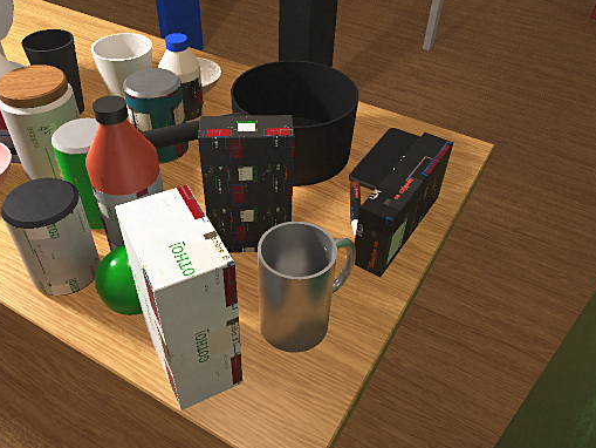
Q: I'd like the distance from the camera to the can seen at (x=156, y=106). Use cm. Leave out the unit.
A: 69.5
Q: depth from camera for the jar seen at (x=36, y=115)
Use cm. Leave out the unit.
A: 63.8
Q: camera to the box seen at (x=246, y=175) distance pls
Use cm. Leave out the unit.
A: 56.5
